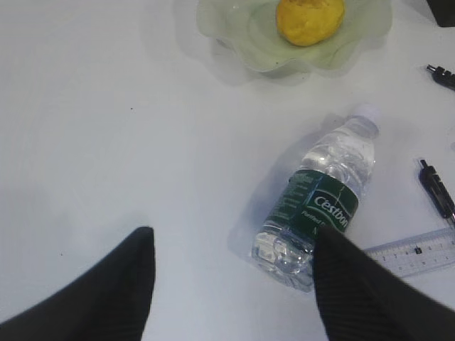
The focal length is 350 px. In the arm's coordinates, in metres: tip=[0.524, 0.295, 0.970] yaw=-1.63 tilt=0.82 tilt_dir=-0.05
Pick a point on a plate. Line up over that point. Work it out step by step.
Plate: pixel (257, 45)
Going straight down, the gripper lands at: (231, 298)
Gap right in the picture ~ 0.029 m
Gap up in the picture ~ 0.282 m
Picture right, in the arm's axes = (cos(yaw), sin(yaw)) = (cos(-1.63), sin(-1.63)) = (-0.059, -0.998)
Picture up, in the arm's axes = (-sin(yaw), cos(yaw)) = (0.998, -0.059)
Move = gap right * picture right + gap up * picture up = 0.029 * (-0.059, -0.998) + 0.282 * (0.998, -0.059) = (0.280, -0.046) m
Goal = tip + move = (0.524, 0.295) + (0.280, -0.046) = (0.804, 0.249) m
Length of the move = sqrt(0.280**2 + (-0.046)**2) = 0.284 m
Lined up before moving (within 0.02 m)? 0.284 >= 0.02, so no
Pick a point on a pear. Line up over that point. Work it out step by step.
Pear: pixel (308, 18)
Going straight down, the gripper lands at: (231, 298)
Gap right in the picture ~ 0.079 m
Gap up in the picture ~ 0.271 m
Picture right, in the arm's axes = (cos(yaw), sin(yaw)) = (cos(-1.63), sin(-1.63)) = (-0.059, -0.998)
Picture up, in the arm's axes = (-sin(yaw), cos(yaw)) = (0.998, -0.059)
Move = gap right * picture right + gap up * picture up = 0.079 * (-0.059, -0.998) + 0.271 * (0.998, -0.059) = (0.266, -0.095) m
Goal = tip + move = (0.524, 0.295) + (0.266, -0.095) = (0.790, 0.200) m
Length of the move = sqrt(0.266**2 + (-0.095)**2) = 0.282 m
Lined up before moving (within 0.02 m)? 0.282 >= 0.02, so no
